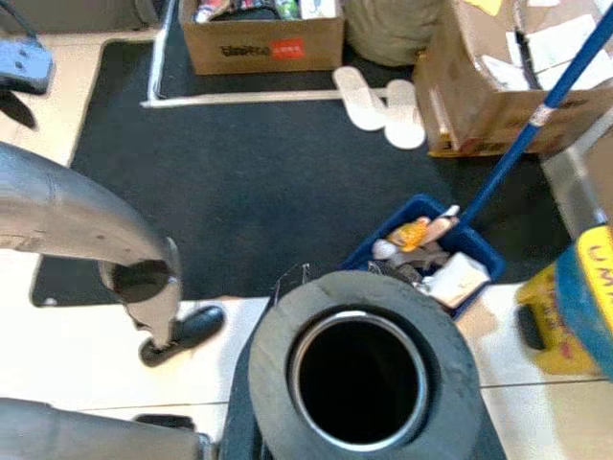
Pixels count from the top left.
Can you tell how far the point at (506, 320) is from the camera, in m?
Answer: 0.859 meters
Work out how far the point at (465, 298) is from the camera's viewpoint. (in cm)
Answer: 81.9 centimeters
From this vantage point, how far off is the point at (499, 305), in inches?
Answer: 34.4 inches
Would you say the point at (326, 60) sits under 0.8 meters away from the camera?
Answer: no
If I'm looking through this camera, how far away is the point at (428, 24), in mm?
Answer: 1047 millimeters
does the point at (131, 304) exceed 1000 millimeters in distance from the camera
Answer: no
